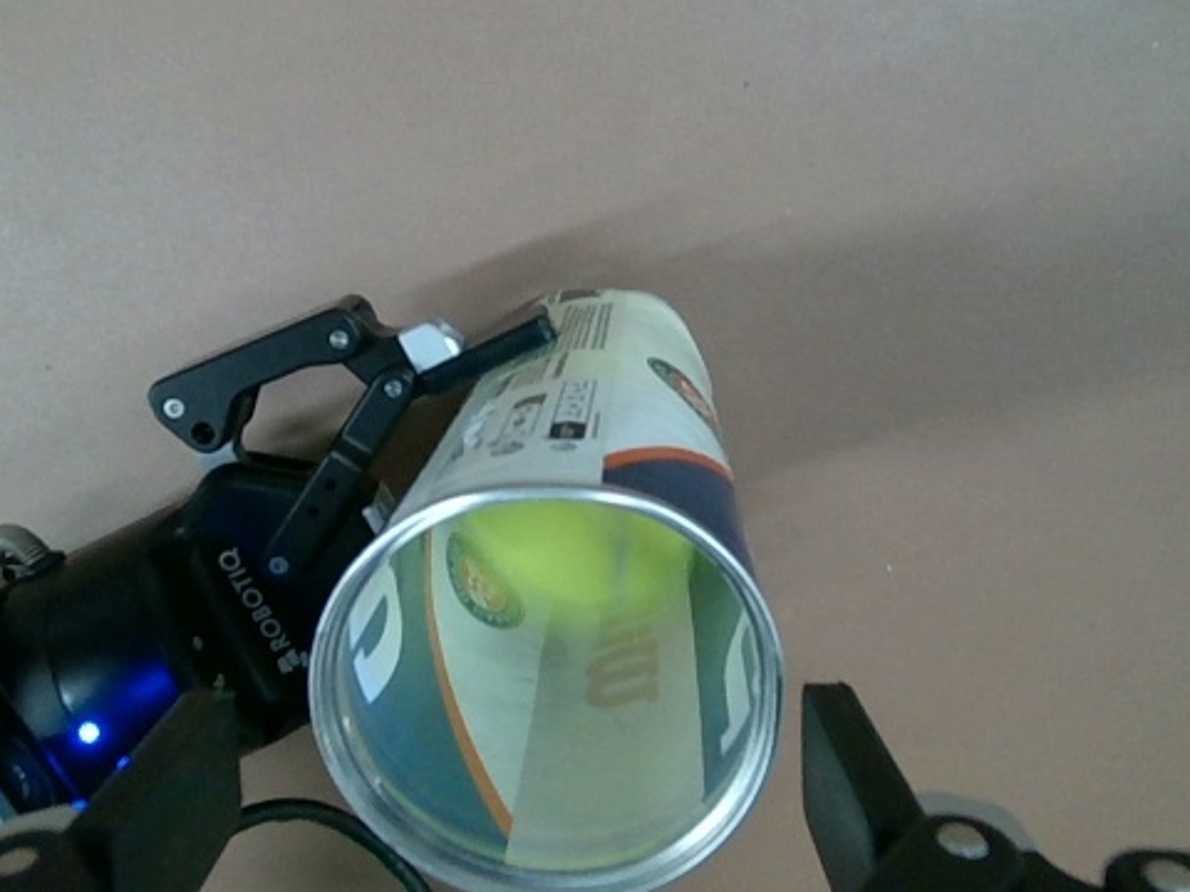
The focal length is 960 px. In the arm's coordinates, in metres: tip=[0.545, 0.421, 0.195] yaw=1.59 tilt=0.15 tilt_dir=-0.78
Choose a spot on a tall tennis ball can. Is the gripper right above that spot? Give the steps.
Tall tennis ball can: at (546, 670)
Where the gripper would land: (569, 528)
Offset right in the picture ≈ -0.003 m
Offset up in the picture ≈ -0.026 m
Picture right, in the arm's axes = (cos(yaw), sin(yaw)) = (cos(1.59), sin(1.59)) = (-0.019, 1.000)
Picture up, in the arm's axes = (-sin(yaw), cos(yaw)) = (-1.000, -0.019)
Move = offset right · picture right + offset up · picture up = -0.003 · (-0.019, 1.000) + (-0.026) · (-1.000, -0.019) = (0.026, -0.003) m
New position = tip + move = (0.545, 0.421) + (0.026, -0.003) = (0.571, 0.418) m
Distance to move = √(0.026² + (-0.003)²) = 0.026 m
Lined up (within 0.02 m)? 0.026 ≥ 0.02, so no
